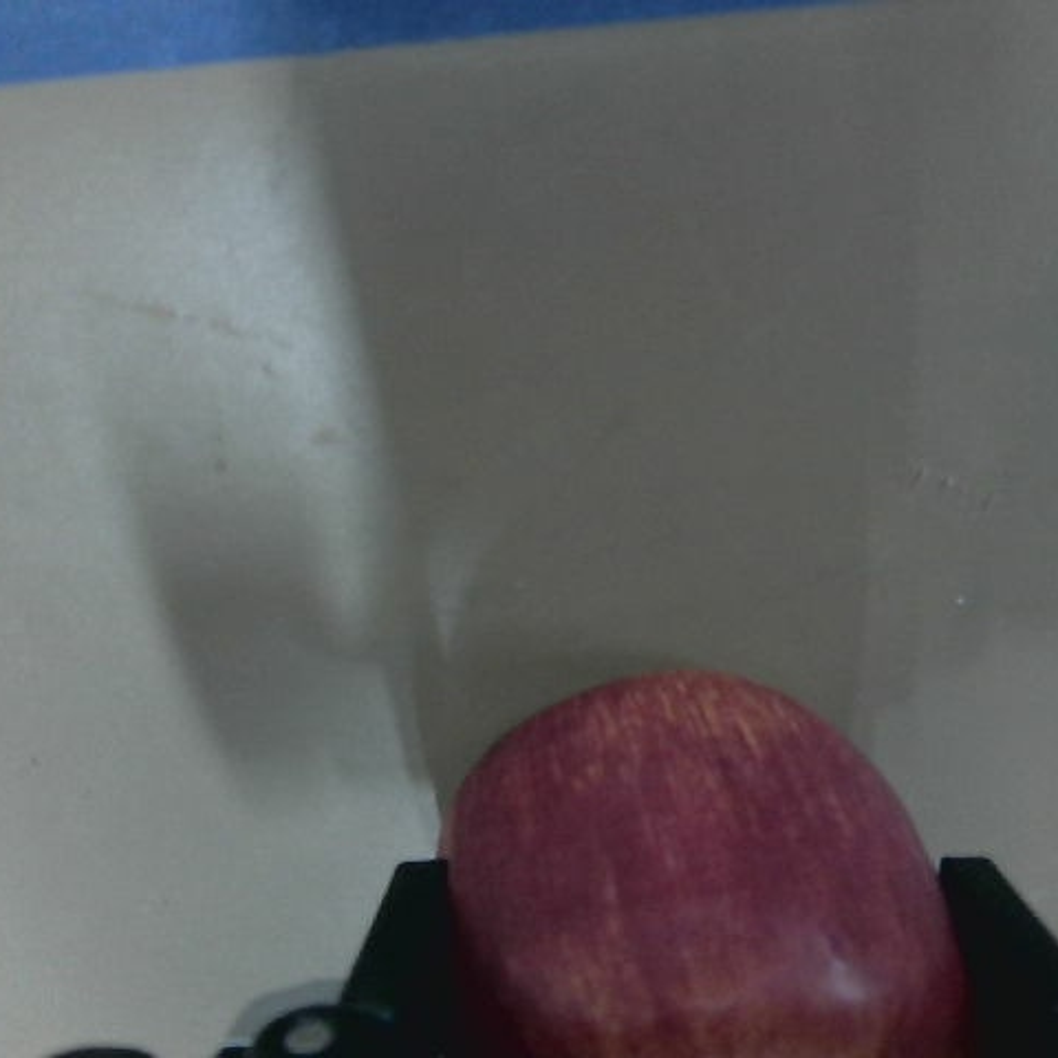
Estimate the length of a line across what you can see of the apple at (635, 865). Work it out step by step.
Actual span ≈ 6.2 cm
Edges: (450, 865), (931, 865)
Apparent span = 931 − 450 = 481 px
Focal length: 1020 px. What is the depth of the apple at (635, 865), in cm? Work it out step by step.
Distance from the camera = focal length × actual span / apparent span = 1020 × 6.2 / 481 = 13.1 cm
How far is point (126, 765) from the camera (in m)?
0.159
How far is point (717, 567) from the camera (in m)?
0.162
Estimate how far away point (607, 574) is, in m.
0.159
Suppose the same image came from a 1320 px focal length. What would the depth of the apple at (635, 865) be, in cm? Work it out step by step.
Distance from the camera = focal length × actual span / apparent span = 1320 × 6.2 / 481 = 17.0 cm
